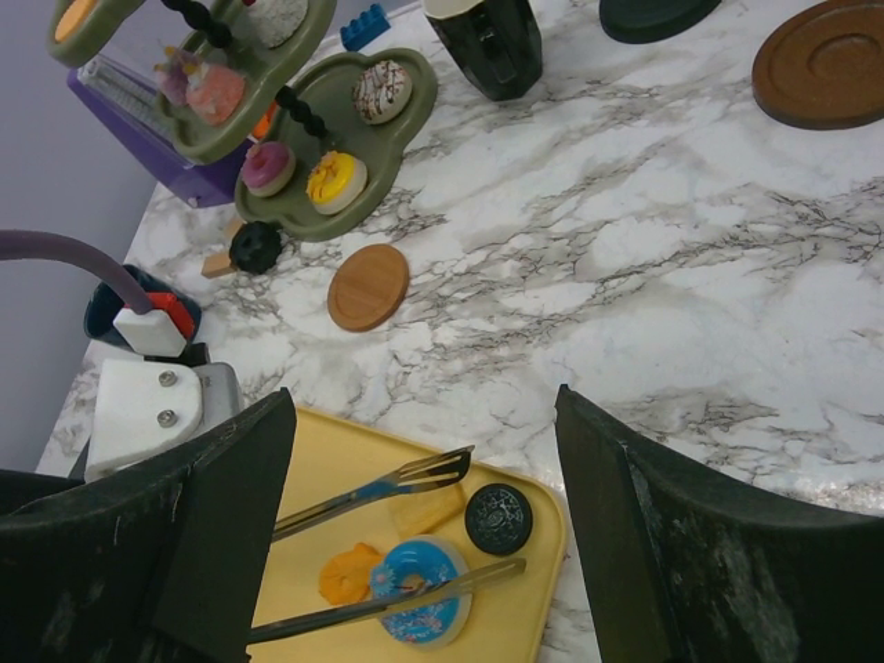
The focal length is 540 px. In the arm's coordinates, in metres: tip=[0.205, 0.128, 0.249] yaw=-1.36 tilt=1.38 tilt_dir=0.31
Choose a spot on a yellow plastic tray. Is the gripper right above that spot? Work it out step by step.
Yellow plastic tray: pixel (339, 455)
Where the gripper would land: (620, 521)
Gap right in the picture ~ -0.222 m
Gap up in the picture ~ 0.072 m
Picture right, in the arm's axes = (cos(yaw), sin(yaw)) = (cos(-1.36), sin(-1.36)) = (0.209, -0.978)
Picture up, in the arm's axes = (-sin(yaw), cos(yaw)) = (0.978, 0.209)
Move = gap right * picture right + gap up * picture up = -0.222 * (0.209, -0.978) + 0.072 * (0.978, 0.209) = (0.024, 0.232) m
New position = tip + move = (0.205, 0.128) + (0.024, 0.232) = (0.229, 0.360) m
Length of the move = sqrt(0.024**2 + 0.232**2) = 0.233 m
Lined up (within 0.02 m)? 0.233 >= 0.02, so no
